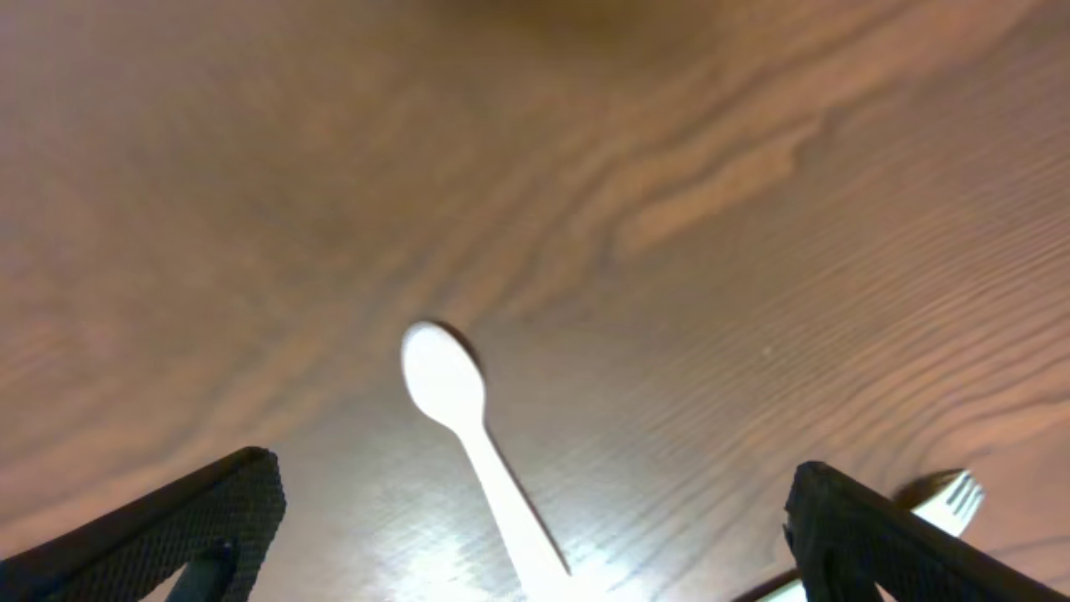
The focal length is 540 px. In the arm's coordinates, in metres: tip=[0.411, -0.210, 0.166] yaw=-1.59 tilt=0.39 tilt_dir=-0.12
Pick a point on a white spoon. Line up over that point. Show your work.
White spoon: at (443, 378)
Going straight down, the gripper lands at: (517, 356)
Gap right in the picture ≈ -0.036 m
Gap up in the picture ≈ -0.011 m
Picture right, in the arm's axes = (cos(yaw), sin(yaw)) = (cos(-1.59), sin(-1.59)) = (-0.019, -1.000)
Picture up, in the arm's axes = (-sin(yaw), cos(yaw)) = (1.000, -0.019)
Move = gap right × picture right + gap up × picture up = -0.036 × (-0.019, -1.000) + (-0.011) × (1.000, -0.019) = (-0.010, 0.036) m
Target = tip + move = (0.411, -0.210) + (-0.010, 0.036) = (0.401, -0.174) m
Distance to move = √((-0.010)² + 0.036²) = 0.037 m
Lined up already (within 0.02 m)? 0.037 ≥ 0.02, so no
